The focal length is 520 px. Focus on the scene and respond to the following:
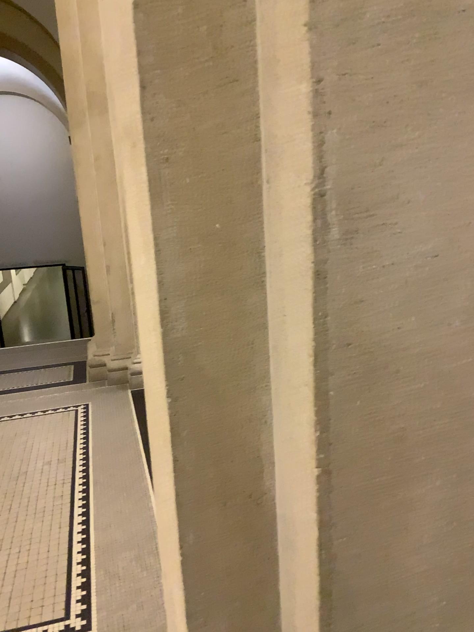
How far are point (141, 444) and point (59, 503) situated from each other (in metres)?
0.72

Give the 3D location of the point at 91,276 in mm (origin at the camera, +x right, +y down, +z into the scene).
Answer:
(-1300, -293, 4703)

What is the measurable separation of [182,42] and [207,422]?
597 mm

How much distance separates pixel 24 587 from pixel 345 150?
2289 millimetres

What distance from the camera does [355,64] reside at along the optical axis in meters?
0.65

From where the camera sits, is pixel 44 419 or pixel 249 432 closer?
pixel 249 432

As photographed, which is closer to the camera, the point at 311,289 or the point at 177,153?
the point at 311,289

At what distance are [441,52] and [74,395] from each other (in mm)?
4153

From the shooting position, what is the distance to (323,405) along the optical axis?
2.44ft

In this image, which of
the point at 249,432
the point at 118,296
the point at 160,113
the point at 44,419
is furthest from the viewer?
the point at 118,296

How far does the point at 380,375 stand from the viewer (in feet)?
2.48

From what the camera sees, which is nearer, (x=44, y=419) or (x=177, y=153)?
(x=177, y=153)

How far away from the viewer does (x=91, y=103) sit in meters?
4.32

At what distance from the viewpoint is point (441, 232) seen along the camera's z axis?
74cm

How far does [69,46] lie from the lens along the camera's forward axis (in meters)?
4.32

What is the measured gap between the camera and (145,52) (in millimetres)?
757

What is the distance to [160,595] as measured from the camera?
2064 mm

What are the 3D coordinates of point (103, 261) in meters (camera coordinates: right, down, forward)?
(-1.16, -0.42, 4.60)

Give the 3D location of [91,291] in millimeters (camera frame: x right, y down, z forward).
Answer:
(-1307, -160, 4730)

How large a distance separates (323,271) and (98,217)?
4.08 meters

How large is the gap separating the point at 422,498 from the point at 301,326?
346 millimetres

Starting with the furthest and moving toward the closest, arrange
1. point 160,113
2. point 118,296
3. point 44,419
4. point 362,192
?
1. point 118,296
2. point 44,419
3. point 160,113
4. point 362,192

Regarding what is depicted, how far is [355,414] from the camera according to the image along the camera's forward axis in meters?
0.76
